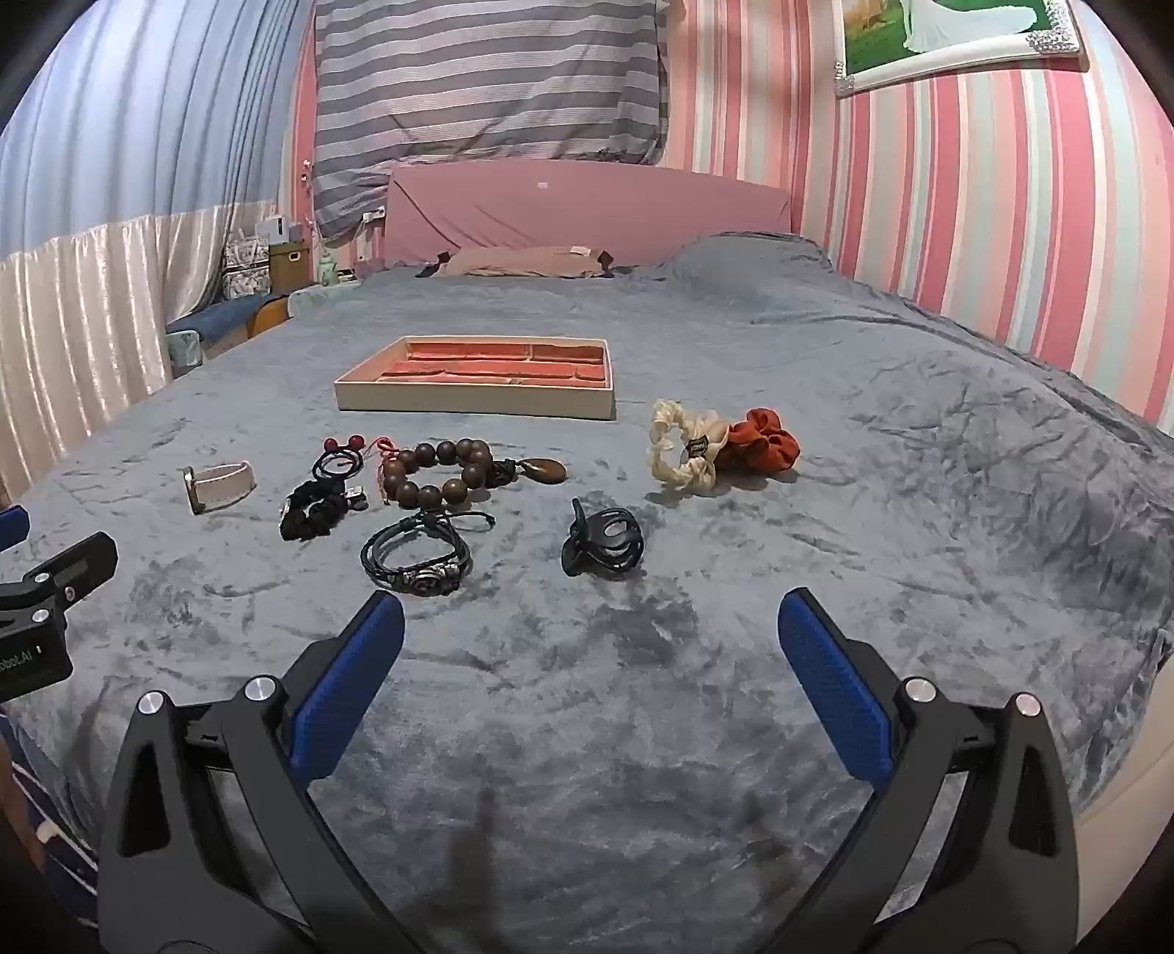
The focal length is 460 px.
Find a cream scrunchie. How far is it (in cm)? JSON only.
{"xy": [703, 432], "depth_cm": 37.1}
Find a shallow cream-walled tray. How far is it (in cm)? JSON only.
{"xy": [527, 362], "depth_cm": 67.5}
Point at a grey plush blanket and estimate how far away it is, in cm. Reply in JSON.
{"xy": [585, 763], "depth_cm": 17.1}
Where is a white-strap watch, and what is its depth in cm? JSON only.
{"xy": [213, 488], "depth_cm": 29.8}
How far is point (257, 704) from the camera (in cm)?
5.5
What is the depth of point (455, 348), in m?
0.69
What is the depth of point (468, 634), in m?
0.23
